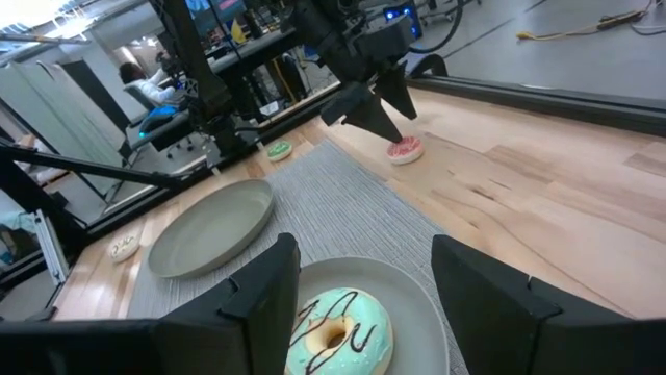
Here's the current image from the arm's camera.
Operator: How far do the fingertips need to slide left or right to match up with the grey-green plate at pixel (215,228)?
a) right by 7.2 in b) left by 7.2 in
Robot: b
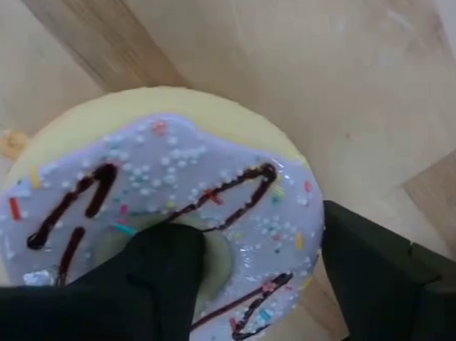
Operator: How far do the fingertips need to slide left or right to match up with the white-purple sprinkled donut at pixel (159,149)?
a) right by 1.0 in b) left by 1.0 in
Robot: b
